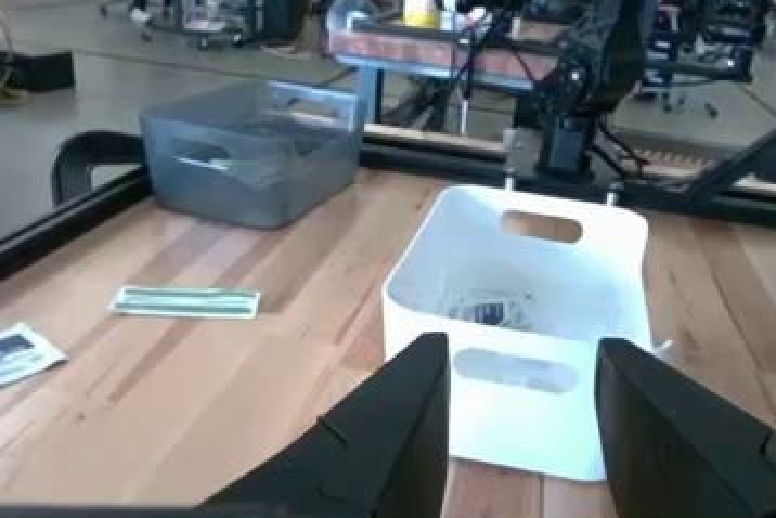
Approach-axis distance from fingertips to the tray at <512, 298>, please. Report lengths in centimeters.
36.6
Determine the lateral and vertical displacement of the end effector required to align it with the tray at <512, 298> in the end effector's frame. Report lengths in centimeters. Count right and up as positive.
1.7, -14.6
